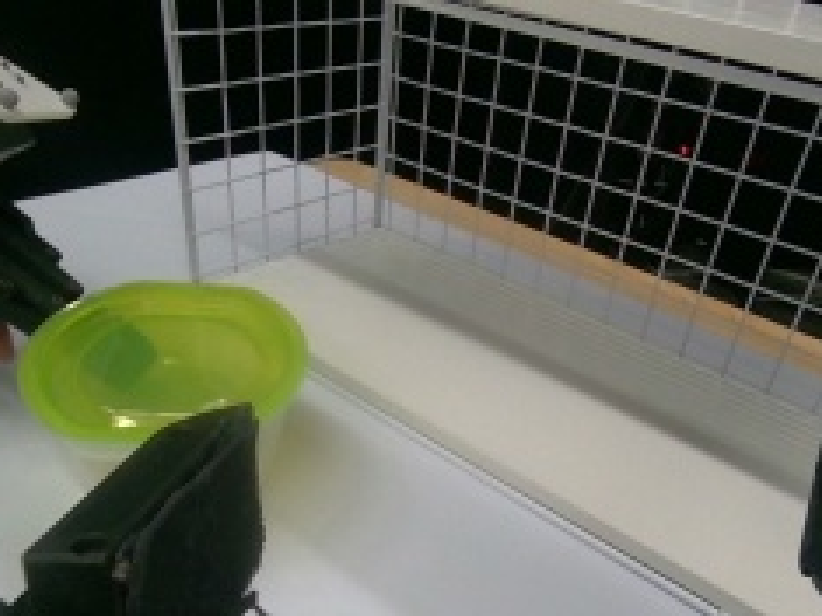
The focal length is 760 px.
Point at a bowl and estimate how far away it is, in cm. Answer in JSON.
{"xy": [162, 358], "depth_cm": 32.7}
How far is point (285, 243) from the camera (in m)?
0.539
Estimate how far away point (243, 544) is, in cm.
8.9
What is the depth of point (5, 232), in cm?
32.7
